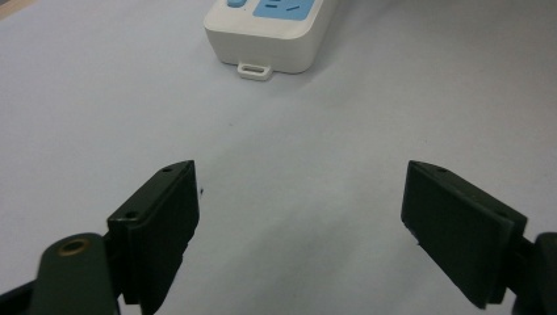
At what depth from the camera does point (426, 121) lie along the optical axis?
15.3 cm

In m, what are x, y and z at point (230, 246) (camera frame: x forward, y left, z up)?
(0.138, 0.023, -0.043)

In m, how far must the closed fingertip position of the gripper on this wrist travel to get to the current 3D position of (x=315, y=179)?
0.035

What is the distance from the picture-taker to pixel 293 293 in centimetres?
12.3

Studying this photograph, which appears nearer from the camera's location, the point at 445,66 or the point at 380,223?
the point at 380,223

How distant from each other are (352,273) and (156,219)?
3.55 inches

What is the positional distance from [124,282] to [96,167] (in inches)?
5.33

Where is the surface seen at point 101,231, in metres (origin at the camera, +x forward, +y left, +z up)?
(0.151, 0.094, -0.039)

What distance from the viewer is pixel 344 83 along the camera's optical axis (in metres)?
0.174

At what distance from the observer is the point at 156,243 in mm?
67

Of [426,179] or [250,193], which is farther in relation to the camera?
[250,193]

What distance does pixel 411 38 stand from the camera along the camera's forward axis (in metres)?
0.183

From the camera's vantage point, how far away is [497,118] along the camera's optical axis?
14.7 centimetres

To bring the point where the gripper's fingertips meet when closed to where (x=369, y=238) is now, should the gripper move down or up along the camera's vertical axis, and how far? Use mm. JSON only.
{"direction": "down", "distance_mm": 29}

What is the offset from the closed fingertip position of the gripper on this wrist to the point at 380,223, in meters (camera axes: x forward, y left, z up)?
(0.018, -0.037, -0.023)

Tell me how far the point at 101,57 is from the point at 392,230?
0.803 ft

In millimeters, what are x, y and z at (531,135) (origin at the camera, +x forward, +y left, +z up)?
(140, -125, 11)

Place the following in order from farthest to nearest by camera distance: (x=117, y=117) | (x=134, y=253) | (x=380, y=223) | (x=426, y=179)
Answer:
(x=117, y=117)
(x=380, y=223)
(x=426, y=179)
(x=134, y=253)

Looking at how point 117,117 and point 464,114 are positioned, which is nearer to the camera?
point 464,114

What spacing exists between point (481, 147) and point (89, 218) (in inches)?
8.27

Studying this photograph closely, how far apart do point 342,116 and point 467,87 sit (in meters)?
0.072

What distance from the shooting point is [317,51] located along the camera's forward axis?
18.2cm

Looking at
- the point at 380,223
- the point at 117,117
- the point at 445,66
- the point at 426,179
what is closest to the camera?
the point at 426,179

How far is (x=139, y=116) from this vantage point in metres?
0.189

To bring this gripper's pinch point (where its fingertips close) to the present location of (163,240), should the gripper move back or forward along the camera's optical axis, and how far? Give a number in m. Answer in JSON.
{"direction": "back", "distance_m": 0.043}

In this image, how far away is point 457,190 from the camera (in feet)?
0.242

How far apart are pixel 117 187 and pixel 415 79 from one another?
185 mm
